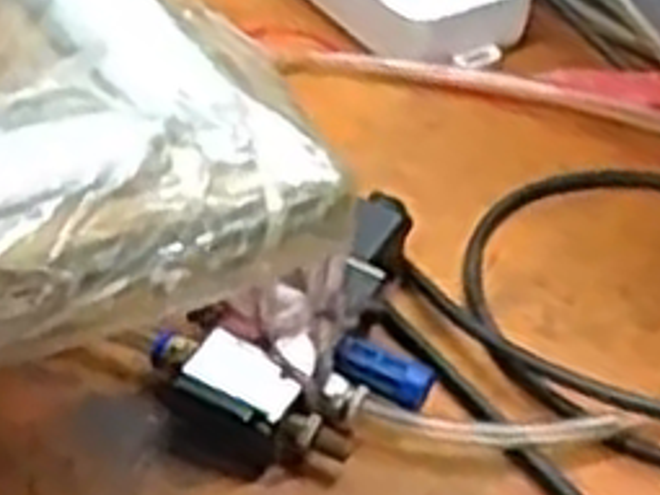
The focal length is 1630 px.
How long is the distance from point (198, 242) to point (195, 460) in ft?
0.450

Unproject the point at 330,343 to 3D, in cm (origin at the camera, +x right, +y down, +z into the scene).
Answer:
(0.0, 3.0, 50.7)

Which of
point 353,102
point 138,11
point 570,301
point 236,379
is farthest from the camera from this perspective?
point 353,102

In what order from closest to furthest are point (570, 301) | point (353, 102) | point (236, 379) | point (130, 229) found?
point (130, 229) → point (236, 379) → point (570, 301) → point (353, 102)

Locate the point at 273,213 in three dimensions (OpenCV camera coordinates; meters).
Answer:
(-0.014, -0.008, 0.387)

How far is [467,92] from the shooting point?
0.674 meters

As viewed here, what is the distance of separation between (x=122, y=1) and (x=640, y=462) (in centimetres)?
22.0

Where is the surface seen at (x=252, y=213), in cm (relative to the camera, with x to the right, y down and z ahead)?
(-1.8, -0.8, 38.4)

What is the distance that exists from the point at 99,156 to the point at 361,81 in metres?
0.302

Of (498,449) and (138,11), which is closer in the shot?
(138,11)

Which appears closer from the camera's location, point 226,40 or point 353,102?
point 226,40

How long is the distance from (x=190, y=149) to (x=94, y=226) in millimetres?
35

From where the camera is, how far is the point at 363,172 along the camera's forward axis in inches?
24.70

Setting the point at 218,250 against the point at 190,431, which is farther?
the point at 190,431

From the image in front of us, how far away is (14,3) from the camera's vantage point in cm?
43.2

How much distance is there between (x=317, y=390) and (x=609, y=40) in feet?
0.773

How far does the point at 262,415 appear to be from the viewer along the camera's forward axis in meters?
0.485

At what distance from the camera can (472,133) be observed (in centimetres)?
66.0

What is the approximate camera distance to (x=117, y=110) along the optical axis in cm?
38.9

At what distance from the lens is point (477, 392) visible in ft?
1.707

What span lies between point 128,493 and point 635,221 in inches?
9.16

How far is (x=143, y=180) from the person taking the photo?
1.218 ft

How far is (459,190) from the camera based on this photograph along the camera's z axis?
0.627 m
